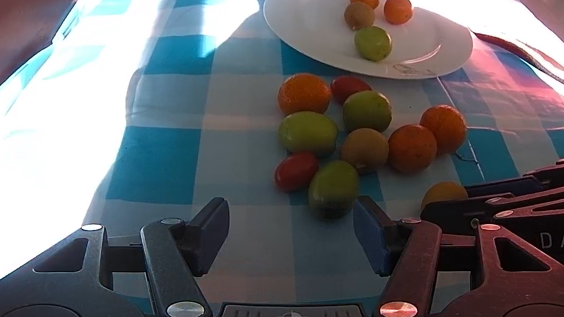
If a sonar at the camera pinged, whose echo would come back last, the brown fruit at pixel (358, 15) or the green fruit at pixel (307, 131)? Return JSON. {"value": "the brown fruit"}
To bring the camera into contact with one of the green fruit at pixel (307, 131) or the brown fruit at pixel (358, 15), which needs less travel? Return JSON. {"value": "the green fruit"}
